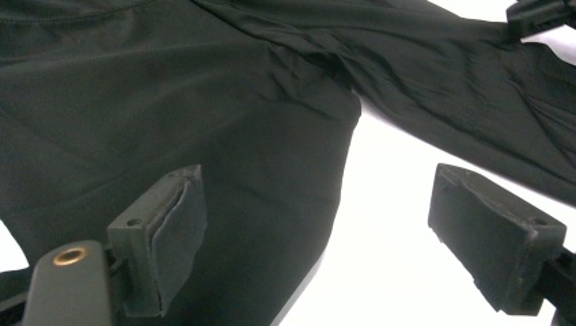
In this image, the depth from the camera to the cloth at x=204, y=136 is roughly 16.5cm.
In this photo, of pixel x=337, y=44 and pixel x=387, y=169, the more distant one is pixel x=337, y=44.
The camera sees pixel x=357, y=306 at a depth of 13.6cm.
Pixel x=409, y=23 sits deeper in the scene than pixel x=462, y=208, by 19.4cm.
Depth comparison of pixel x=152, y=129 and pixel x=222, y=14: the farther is pixel x=222, y=14.
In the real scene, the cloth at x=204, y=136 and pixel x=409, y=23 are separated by 22.5cm, point to point.
